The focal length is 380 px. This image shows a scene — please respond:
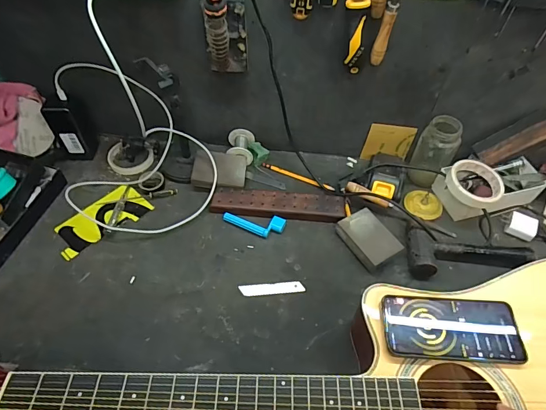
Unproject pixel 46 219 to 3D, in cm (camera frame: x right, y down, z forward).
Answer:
(-40.7, 2.5, 68.1)

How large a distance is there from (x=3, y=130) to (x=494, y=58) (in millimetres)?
885

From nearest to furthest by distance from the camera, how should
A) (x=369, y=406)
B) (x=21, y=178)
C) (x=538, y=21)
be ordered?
(x=369, y=406)
(x=538, y=21)
(x=21, y=178)

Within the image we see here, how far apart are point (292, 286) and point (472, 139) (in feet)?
1.426

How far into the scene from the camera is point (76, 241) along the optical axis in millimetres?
660

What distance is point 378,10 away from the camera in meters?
0.542

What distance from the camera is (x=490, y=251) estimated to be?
636 mm

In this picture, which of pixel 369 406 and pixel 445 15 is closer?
pixel 369 406

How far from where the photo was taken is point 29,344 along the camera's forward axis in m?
0.557

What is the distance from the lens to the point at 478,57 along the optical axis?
23.96 inches

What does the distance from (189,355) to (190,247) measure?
18.4 centimetres

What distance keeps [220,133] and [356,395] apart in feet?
1.796

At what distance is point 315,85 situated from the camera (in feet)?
2.273

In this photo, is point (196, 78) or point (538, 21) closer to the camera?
point (538, 21)

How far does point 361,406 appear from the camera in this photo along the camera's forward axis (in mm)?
414

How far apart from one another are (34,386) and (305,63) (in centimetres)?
59.8

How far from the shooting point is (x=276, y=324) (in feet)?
1.923

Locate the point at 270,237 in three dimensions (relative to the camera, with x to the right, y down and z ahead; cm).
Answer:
(-0.5, 5.8, 68.4)

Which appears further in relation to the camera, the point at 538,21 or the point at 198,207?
the point at 198,207

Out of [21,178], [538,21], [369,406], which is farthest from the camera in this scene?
[21,178]

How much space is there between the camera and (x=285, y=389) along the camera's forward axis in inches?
16.78

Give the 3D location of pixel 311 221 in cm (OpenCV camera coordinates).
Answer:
(7.2, 3.1, 70.1)

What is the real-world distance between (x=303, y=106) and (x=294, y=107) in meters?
0.018
